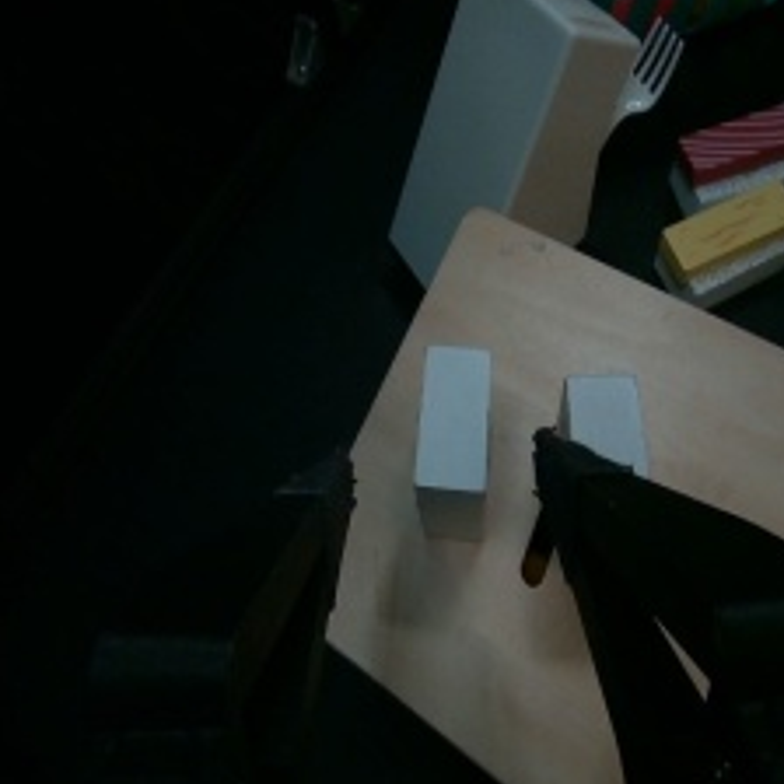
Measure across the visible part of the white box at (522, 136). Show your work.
Actual span ≈ 9.0 cm
Endpoints: (429, 109), (597, 159)
Span in the image = sqrt((597 - 429)^2 + (159 - 109)^2) = 175 px
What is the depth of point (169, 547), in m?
0.293
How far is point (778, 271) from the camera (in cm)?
31.5
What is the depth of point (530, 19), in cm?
24.1
